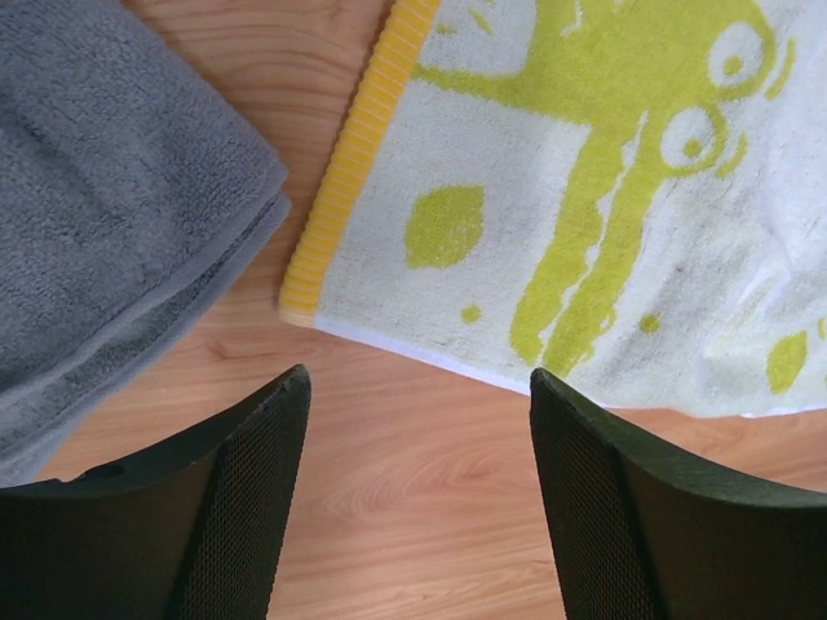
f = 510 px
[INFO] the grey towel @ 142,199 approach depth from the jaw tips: 36 mm
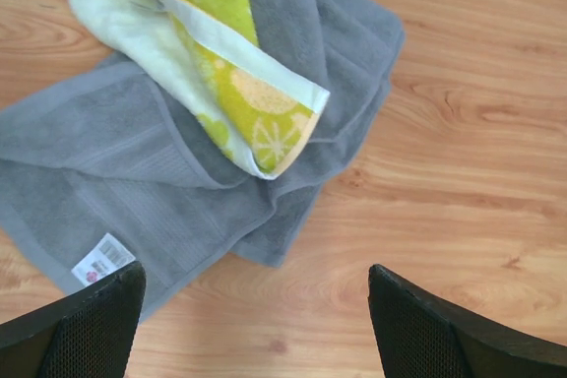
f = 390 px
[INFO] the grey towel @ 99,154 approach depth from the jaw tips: 144 mm
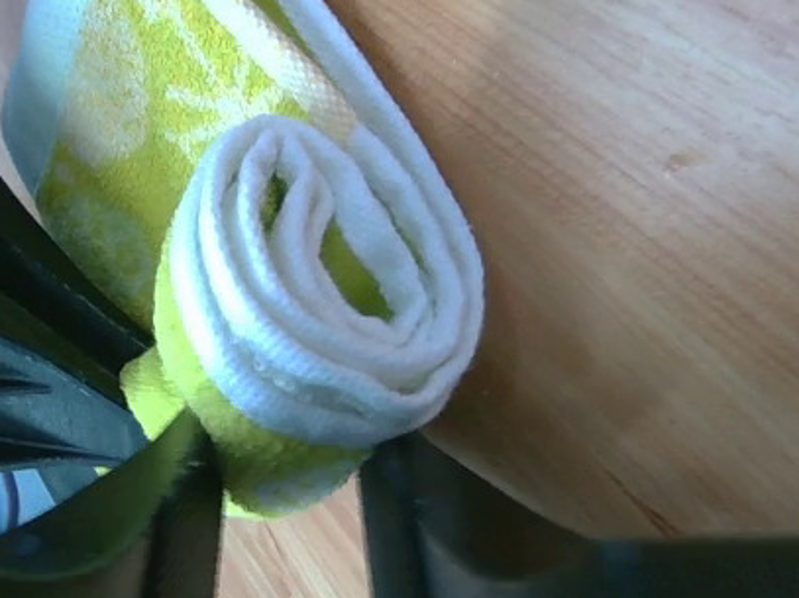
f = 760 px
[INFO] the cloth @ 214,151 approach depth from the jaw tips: 6 mm
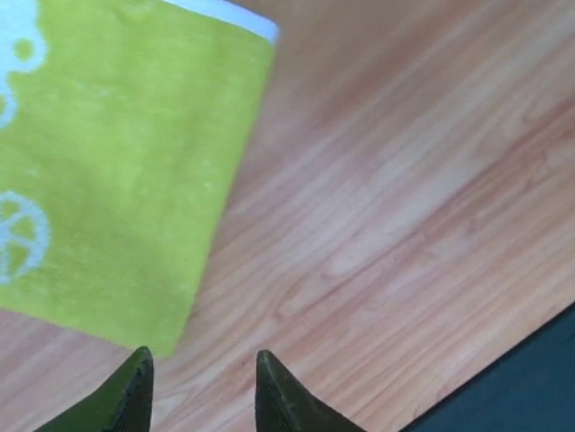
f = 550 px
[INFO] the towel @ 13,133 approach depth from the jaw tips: 82 mm
